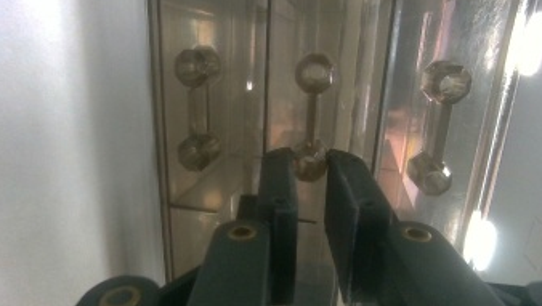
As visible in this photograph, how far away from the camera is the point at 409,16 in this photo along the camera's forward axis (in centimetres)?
9.0

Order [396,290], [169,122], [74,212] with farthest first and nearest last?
[169,122] > [74,212] > [396,290]

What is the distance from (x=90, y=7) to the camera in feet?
0.273

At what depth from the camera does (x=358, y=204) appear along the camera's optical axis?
0.071 m

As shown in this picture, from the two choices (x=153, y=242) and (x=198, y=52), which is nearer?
(x=198, y=52)

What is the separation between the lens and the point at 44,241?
0.077 meters

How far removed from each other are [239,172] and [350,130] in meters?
0.032

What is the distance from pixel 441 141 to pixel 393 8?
37mm

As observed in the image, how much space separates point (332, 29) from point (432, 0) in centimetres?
2.8

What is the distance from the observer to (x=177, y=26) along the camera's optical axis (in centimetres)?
10.0

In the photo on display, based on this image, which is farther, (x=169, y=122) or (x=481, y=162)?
(x=169, y=122)

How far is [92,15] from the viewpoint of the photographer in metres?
0.084

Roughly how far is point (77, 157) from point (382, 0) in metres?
0.086

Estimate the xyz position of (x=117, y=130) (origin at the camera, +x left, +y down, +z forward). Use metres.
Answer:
(0.043, -0.006, 0.098)

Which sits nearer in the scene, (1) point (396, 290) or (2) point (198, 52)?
(1) point (396, 290)

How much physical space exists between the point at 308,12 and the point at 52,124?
6.8 centimetres

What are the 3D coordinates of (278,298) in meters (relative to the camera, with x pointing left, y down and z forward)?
(-0.002, 0.030, 0.070)

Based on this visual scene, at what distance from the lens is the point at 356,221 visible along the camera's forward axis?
7.1 cm

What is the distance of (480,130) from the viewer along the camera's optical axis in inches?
3.22

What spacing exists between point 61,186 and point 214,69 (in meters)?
0.050

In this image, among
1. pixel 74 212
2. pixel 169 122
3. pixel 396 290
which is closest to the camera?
pixel 396 290

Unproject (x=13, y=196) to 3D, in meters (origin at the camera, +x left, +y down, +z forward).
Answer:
(0.050, 0.008, 0.068)

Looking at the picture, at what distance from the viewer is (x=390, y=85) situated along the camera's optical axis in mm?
87
